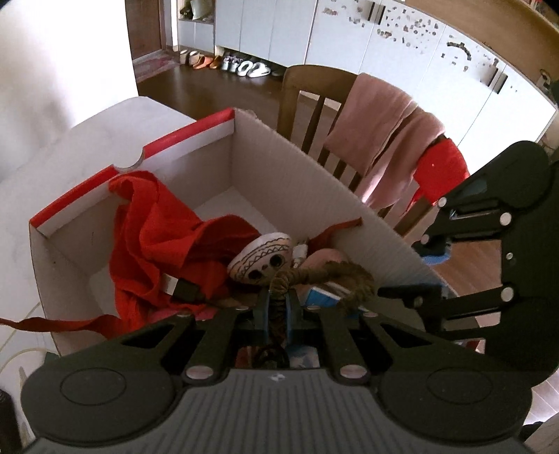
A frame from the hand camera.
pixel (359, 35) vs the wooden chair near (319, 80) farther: Pixel (359, 35)
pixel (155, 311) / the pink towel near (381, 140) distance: 19 inches
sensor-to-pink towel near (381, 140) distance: 18 inches
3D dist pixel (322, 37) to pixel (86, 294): 72 inches
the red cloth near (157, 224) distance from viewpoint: 6 inches
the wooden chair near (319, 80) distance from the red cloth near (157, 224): 19 inches
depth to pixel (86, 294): 7 inches
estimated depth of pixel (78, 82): 27 inches
